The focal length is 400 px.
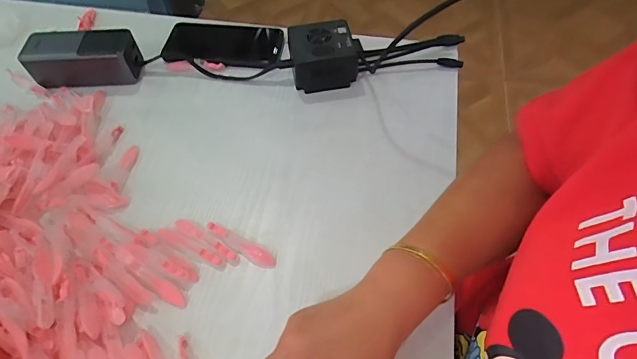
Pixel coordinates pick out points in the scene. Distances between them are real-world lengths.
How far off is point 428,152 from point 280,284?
0.720ft

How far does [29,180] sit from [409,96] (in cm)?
42.9

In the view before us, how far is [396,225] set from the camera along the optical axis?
15.86 inches

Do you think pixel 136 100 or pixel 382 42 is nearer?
pixel 136 100

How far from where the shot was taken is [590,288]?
0.22 metres

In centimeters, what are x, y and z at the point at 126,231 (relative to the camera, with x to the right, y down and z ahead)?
(-18.8, 5.1, 39.4)

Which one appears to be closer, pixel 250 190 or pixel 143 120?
pixel 250 190

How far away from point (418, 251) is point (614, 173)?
5.27 inches

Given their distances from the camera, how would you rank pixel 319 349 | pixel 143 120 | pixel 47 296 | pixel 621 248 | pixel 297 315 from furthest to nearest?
pixel 143 120
pixel 47 296
pixel 297 315
pixel 319 349
pixel 621 248

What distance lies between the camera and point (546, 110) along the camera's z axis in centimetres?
30.4

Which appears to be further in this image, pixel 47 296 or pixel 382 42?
pixel 382 42

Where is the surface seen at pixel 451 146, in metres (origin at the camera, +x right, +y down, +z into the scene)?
(0.151, -0.037, 0.457)

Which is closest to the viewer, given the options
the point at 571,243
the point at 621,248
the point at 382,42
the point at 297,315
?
the point at 621,248

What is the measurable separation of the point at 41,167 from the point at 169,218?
0.14 m

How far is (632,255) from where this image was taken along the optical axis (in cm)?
20.3

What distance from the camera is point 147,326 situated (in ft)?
1.16

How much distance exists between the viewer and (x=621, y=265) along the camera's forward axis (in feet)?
0.68

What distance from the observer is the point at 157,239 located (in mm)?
391

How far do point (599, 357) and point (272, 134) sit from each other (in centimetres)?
36.0

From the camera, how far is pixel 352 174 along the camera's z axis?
1.447ft

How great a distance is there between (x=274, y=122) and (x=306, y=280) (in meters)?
0.20

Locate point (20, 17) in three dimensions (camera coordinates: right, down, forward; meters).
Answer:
(-0.432, -0.233, 0.581)

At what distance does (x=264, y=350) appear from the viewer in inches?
13.45
